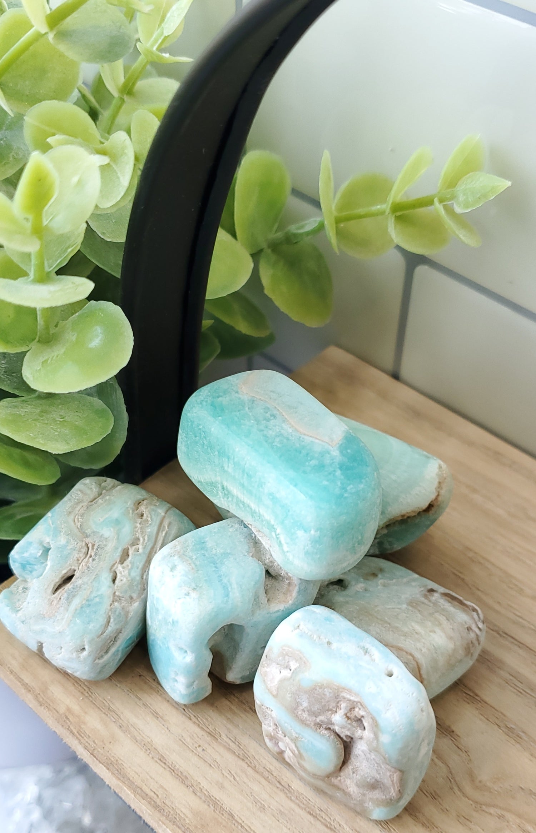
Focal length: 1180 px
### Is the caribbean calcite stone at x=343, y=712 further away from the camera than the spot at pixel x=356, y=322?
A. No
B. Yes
A

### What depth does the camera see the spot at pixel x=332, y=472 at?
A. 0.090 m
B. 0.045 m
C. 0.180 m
C

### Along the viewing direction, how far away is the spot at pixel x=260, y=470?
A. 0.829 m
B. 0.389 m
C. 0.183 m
C

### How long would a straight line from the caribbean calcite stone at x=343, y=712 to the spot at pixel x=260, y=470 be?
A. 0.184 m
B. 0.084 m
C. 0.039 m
C

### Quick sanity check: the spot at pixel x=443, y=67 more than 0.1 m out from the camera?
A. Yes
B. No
A

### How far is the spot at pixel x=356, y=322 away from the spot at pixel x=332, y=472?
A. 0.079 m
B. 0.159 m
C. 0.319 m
A

